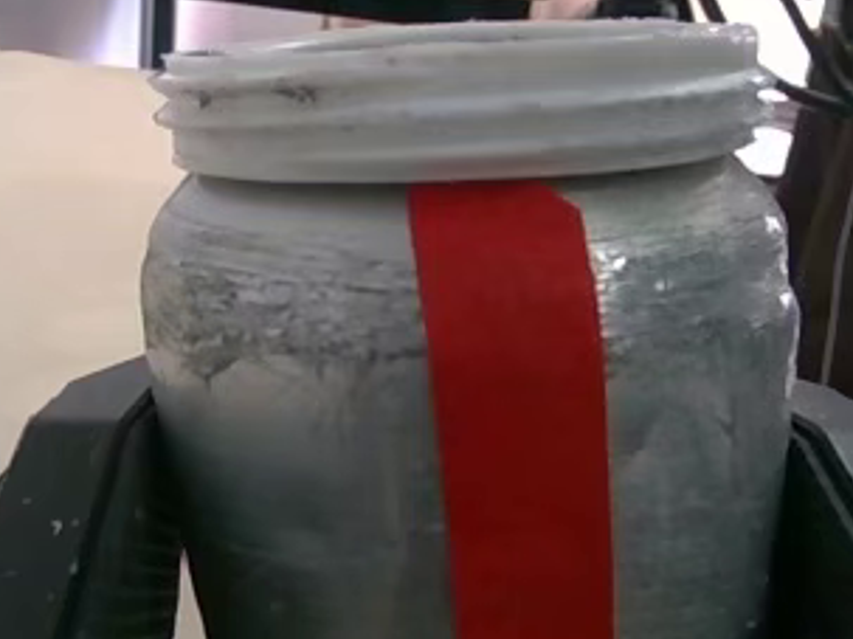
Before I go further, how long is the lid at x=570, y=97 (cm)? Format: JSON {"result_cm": 3.9}
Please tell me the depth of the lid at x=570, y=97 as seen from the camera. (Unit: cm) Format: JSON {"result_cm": 6.7}
